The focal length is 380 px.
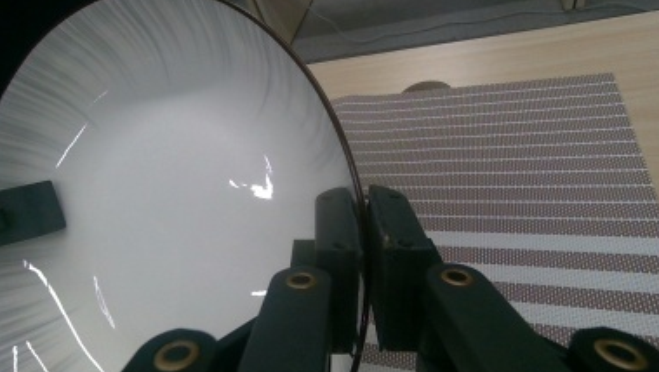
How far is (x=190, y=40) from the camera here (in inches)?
5.23

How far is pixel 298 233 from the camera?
13.8 cm

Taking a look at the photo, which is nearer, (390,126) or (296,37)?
(390,126)

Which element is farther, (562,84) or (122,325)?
(562,84)

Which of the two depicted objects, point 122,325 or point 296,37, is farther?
point 296,37

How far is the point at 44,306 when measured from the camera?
0.170m

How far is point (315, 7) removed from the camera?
1953mm

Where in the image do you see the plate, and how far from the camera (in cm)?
(164, 197), 16.7 cm

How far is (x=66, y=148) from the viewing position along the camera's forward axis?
170 millimetres

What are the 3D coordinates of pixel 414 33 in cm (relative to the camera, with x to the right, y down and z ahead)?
(35.2, -63.0, 157.3)

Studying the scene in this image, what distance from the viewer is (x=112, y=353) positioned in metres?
0.168

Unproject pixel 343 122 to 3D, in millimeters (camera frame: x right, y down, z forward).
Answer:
(13, -60, 358)

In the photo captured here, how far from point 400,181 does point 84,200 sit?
0.209 m

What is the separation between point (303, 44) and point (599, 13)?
3.774 ft

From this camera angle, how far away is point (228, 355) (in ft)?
0.198

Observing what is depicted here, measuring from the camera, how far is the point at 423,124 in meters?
0.328

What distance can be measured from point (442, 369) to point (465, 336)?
0.052 ft

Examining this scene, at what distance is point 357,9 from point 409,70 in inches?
63.43
